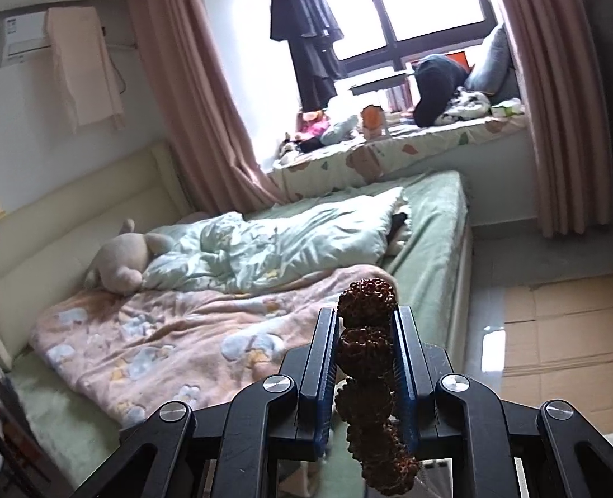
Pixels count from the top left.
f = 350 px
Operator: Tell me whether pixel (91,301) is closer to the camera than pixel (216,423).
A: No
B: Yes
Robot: A
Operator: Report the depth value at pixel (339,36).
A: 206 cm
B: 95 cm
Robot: A
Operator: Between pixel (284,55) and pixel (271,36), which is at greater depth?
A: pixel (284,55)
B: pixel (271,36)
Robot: A
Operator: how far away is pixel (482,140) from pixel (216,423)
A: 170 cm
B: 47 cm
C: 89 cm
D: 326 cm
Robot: A
